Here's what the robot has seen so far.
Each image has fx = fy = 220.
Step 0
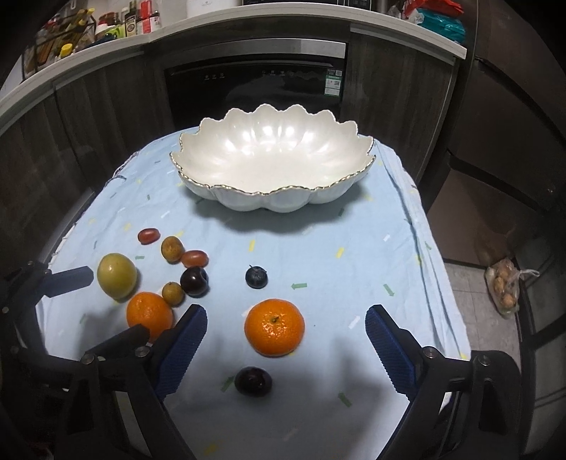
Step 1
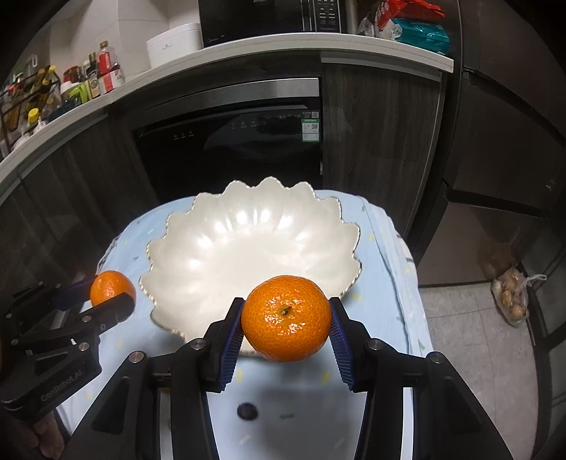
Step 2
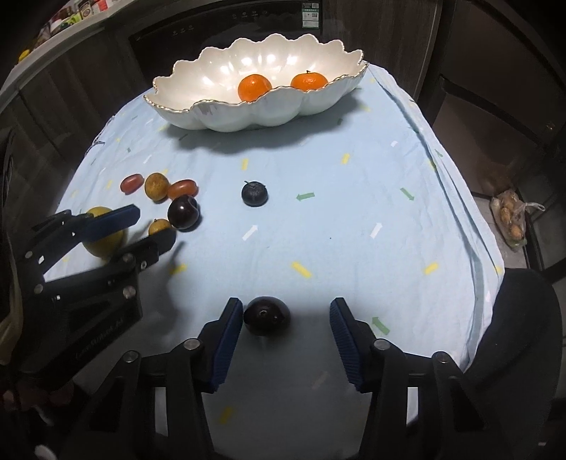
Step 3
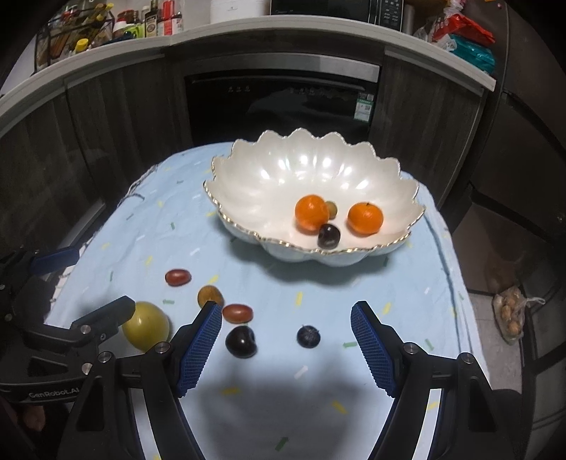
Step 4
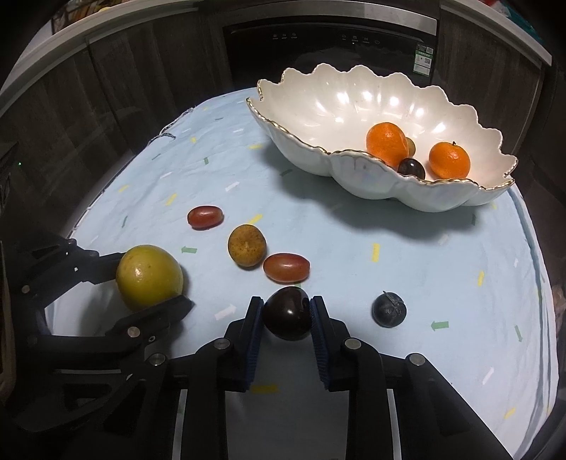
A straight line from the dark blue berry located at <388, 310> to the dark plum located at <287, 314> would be 6 centimetres long.
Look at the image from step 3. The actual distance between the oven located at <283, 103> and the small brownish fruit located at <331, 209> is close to 44 centimetres.
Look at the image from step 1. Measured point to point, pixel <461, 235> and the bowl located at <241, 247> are 66 centimetres apart.
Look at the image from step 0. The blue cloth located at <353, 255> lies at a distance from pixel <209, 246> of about 16 centimetres.
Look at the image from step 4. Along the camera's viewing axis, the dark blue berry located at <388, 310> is 11 centimetres out.
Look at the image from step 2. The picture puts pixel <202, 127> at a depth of 20 centimetres.
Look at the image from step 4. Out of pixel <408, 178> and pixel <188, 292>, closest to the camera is pixel <408, 178>.
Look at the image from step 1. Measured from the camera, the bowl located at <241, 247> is 34 centimetres away.
